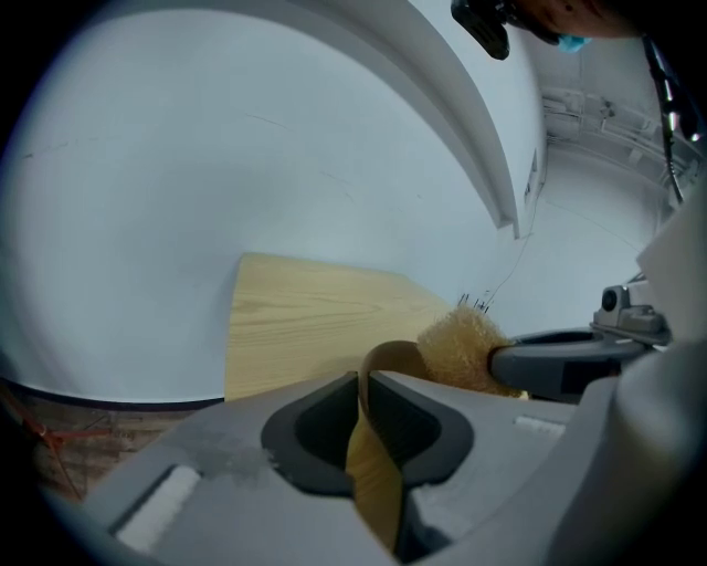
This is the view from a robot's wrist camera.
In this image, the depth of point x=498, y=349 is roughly 8.8 cm.
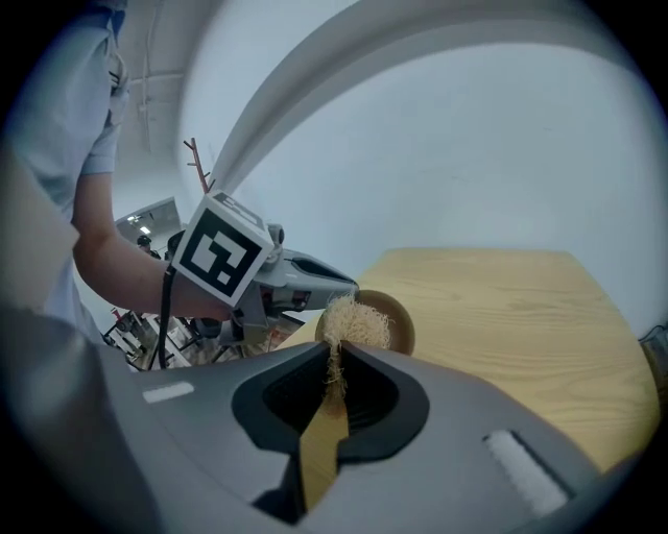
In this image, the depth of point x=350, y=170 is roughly 50.5 cm.
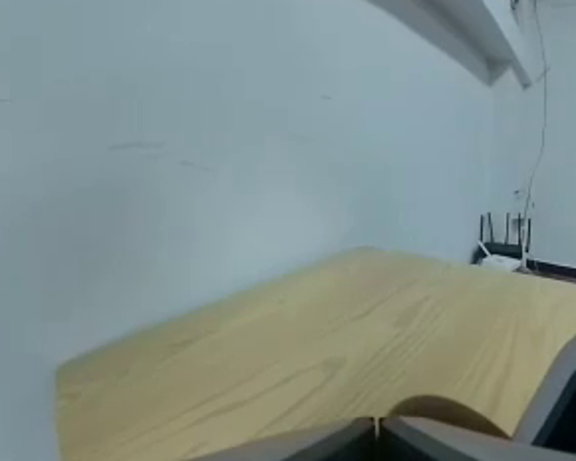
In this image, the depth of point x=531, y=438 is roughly 8.6 cm.
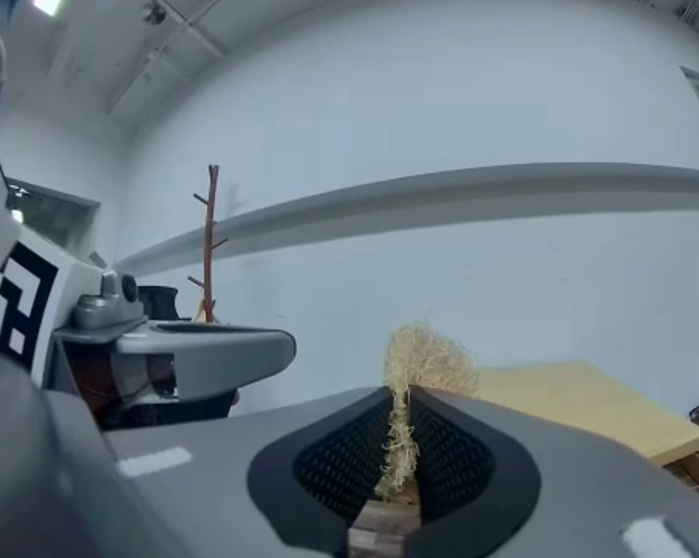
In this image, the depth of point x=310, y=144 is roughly 97.1 cm.
